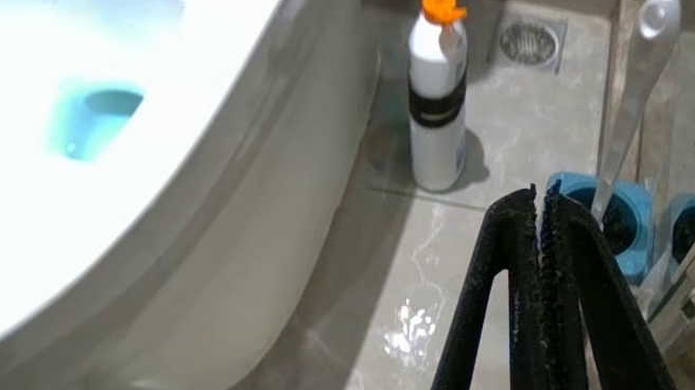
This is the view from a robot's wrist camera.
Which of the spot at column 136, row 316 and the spot at column 416, row 131 is the camera farther from?
Answer:
The spot at column 416, row 131, it's more distant.
The spot at column 226, row 316 — depth?
Answer:
It's roughly 66.0 cm from the lens.
Estimate the distance that separates the spot at column 587, row 71 and the spot at column 71, row 284.
Answer:
roughly 76.4 cm
